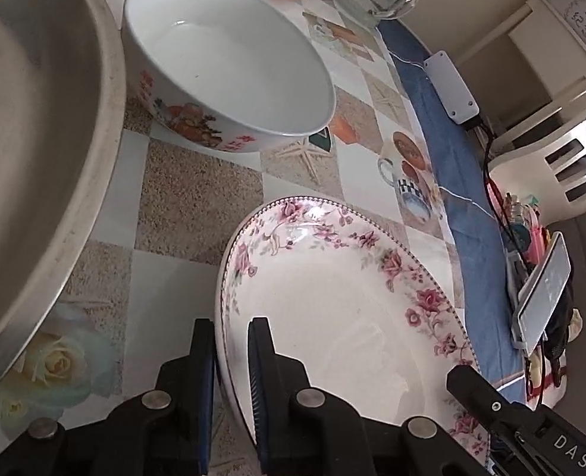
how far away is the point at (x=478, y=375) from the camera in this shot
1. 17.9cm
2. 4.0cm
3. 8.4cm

1

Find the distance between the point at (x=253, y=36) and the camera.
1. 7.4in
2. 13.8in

1

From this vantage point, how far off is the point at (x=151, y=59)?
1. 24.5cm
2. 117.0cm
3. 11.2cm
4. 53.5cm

3

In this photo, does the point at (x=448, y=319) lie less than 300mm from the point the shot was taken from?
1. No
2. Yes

2

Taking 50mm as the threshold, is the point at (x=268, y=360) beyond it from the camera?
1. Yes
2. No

1

